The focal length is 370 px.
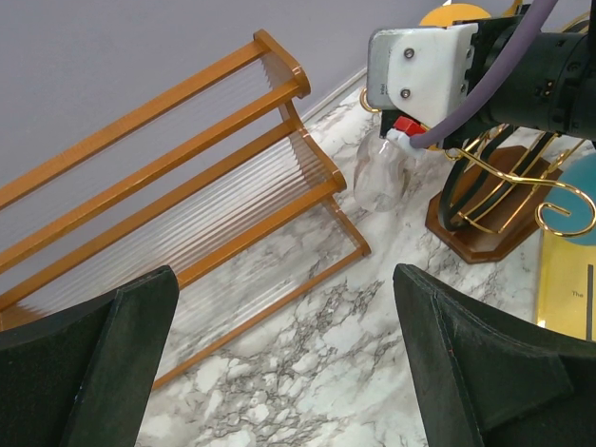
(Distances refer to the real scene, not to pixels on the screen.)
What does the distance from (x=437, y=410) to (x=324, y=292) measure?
0.475m

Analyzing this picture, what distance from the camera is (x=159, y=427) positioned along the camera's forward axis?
0.534 metres

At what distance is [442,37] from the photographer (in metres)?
0.185

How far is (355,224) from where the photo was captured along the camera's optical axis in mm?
619

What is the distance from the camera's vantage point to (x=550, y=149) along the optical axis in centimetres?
59.8

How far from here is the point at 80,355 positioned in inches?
3.30

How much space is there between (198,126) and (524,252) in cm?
48.2

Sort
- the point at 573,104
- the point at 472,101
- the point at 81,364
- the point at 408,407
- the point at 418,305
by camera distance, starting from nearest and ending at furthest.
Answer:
1. the point at 81,364
2. the point at 418,305
3. the point at 472,101
4. the point at 573,104
5. the point at 408,407

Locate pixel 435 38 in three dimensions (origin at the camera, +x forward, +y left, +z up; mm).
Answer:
(185, -69, 93)

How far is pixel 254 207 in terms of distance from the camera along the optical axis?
0.658 meters

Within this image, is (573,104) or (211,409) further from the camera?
(211,409)

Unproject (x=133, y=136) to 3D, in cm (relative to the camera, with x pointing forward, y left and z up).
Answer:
(41.4, 18.2, 9.6)

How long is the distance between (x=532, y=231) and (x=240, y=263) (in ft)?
1.494

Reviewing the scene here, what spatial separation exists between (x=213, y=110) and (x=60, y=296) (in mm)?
368

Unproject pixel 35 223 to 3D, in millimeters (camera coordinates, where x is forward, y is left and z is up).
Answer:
(407, 287, -1)

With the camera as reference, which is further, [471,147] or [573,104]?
[471,147]

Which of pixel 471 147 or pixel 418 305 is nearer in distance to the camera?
pixel 418 305

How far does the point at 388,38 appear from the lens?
0.629ft

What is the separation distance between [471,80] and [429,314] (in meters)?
0.178

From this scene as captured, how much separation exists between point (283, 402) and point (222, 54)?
0.525 metres

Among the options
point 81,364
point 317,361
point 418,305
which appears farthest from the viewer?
point 317,361

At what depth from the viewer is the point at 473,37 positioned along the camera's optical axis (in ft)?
0.699

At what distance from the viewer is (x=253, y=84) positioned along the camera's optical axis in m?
0.420
